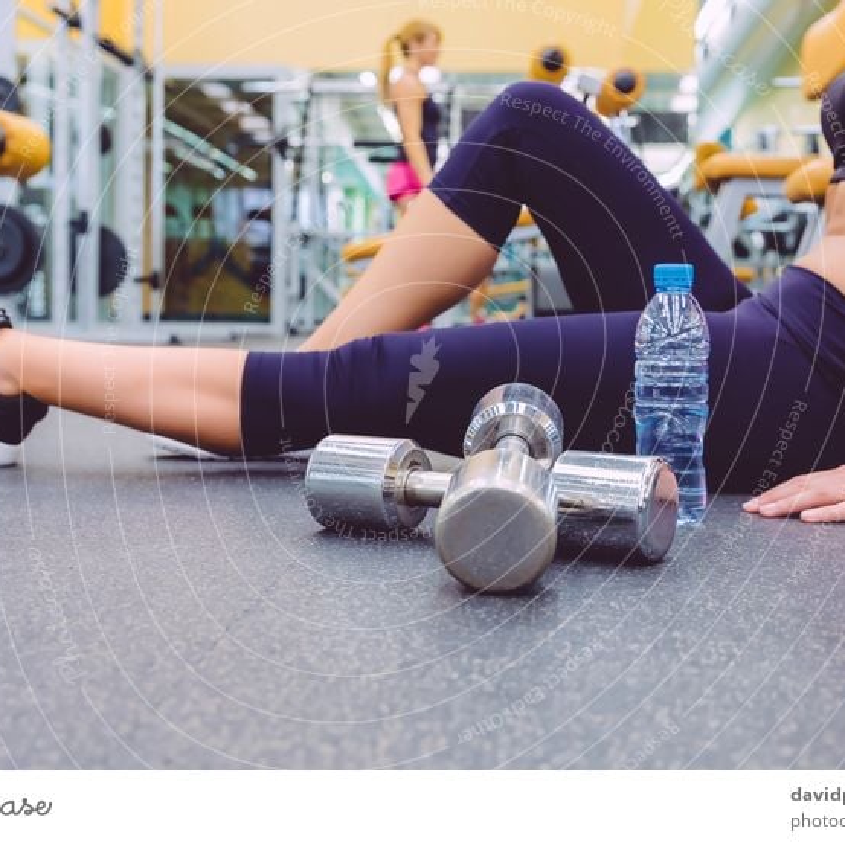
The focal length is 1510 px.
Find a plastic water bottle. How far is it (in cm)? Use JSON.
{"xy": [673, 383], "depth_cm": 150.0}
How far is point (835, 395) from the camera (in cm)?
141.6
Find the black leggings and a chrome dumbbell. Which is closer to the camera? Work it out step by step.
Black leggings: pixel (589, 357), depth: about 141.3 cm
Chrome dumbbell: pixel (577, 487), depth: about 120.6 cm
Compare the depths: 120.6 < 141.3
Closer to the camera: chrome dumbbell
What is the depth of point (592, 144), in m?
1.563
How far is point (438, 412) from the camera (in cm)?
143.0
